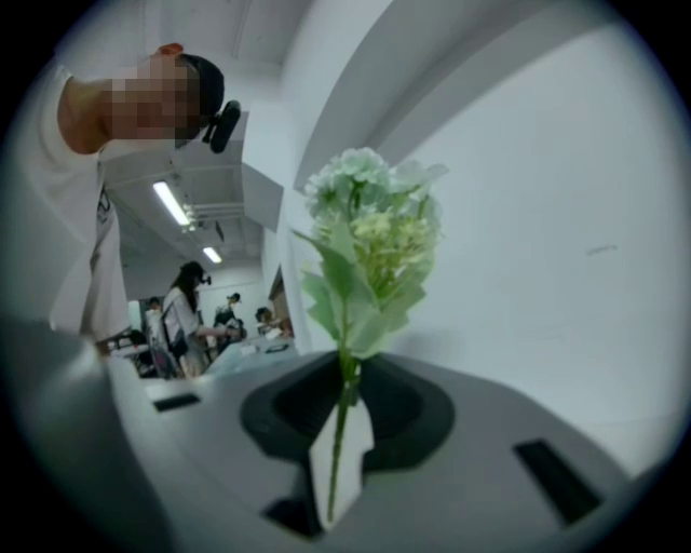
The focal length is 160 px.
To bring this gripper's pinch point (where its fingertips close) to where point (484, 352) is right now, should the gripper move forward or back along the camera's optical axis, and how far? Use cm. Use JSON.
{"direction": "forward", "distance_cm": 11.5}

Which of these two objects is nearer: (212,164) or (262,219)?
(262,219)

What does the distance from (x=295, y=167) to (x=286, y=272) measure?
412 millimetres

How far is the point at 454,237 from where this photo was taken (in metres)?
0.259

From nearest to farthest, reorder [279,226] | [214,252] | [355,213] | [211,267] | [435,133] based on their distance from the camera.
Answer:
[355,213] < [435,133] < [279,226] < [214,252] < [211,267]

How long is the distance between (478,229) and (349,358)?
0.900 feet

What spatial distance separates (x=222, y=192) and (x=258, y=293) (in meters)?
3.344

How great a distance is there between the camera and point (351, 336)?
0.098 m

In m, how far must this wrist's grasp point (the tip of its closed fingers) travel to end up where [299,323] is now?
0.529

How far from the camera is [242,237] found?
3620 millimetres

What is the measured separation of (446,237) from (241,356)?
1517 millimetres

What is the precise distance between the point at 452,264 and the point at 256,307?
17.751 feet

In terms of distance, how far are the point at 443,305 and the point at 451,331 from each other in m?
0.055

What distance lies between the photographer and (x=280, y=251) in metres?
0.783

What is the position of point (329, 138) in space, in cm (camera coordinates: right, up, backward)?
(-4.9, 36.4, -37.2)

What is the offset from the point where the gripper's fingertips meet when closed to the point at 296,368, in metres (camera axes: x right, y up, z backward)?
(-0.019, 0.003, 0.033)

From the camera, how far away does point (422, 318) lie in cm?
34.0

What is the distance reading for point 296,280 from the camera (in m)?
0.504

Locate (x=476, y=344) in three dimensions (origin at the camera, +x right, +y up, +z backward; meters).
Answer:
(0.233, -0.132, -0.235)

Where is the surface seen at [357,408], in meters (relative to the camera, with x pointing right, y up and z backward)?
(0.027, -0.364, -0.355)

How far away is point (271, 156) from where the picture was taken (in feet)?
1.731

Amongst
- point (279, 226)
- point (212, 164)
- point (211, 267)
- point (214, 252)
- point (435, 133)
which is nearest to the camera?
point (435, 133)

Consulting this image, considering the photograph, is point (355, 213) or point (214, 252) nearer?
point (355, 213)

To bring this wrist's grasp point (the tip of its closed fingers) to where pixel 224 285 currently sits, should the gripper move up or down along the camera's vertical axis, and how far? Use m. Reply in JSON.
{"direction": "down", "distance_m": 0.394}

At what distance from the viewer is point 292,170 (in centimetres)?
52.2

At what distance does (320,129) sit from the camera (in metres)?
0.332

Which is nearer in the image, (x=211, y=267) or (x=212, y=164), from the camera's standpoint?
(x=212, y=164)
